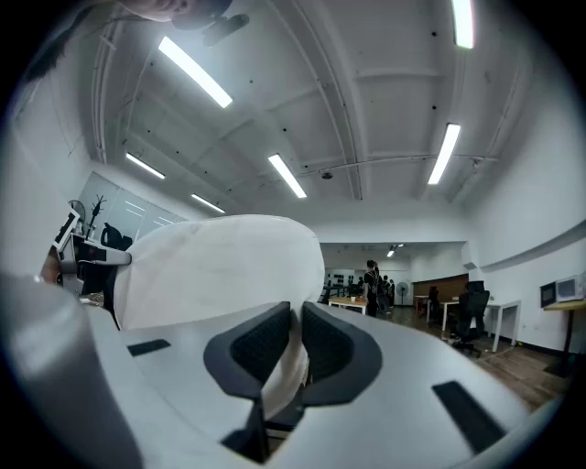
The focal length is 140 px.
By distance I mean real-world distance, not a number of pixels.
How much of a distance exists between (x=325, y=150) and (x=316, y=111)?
32.81 inches

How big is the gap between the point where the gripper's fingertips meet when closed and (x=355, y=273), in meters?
5.822

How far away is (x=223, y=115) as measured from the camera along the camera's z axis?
2.013 meters

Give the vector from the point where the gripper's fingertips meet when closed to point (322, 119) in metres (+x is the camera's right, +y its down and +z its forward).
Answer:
(0.450, -2.017, 1.822)

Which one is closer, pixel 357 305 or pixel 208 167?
pixel 357 305

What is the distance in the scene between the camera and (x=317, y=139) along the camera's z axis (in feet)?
7.670

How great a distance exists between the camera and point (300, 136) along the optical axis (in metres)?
2.324

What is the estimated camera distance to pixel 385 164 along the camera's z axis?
2.374m

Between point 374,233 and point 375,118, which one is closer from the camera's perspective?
point 375,118

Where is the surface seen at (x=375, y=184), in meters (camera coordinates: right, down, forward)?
(1.910, -1.222, 2.968)

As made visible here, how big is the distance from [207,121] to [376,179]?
3.919 m

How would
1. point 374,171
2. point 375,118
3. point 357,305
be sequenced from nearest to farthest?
point 375,118 → point 357,305 → point 374,171

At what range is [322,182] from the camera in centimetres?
339.0

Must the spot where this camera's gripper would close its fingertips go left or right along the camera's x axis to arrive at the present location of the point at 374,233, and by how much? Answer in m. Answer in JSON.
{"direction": "right", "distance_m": 1.839}

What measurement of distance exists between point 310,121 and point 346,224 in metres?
2.424

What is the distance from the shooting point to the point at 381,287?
2.770 metres

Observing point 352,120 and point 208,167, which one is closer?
point 352,120

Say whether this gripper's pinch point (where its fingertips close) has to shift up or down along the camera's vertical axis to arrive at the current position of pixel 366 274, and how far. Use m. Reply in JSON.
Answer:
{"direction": "down", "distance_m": 0.847}

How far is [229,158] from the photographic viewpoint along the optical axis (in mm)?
3073

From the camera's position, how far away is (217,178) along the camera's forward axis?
3.833 m

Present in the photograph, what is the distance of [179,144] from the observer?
252.8cm

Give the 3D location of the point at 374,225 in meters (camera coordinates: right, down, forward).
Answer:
(1.863, -0.225, 3.039)

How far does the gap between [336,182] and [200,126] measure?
3.413m

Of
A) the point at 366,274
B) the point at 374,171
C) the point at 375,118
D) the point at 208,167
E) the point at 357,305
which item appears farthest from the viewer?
the point at 208,167

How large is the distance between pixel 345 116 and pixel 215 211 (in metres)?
5.314

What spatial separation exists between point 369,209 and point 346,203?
2.034 feet

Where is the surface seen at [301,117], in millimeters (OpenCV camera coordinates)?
(88, -2023, 1962)
